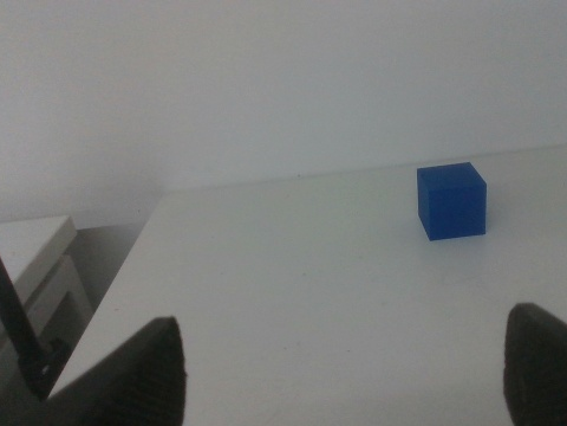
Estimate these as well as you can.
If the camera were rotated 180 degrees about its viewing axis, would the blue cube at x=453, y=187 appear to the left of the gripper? yes
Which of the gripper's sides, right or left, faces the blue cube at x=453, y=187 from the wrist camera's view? right
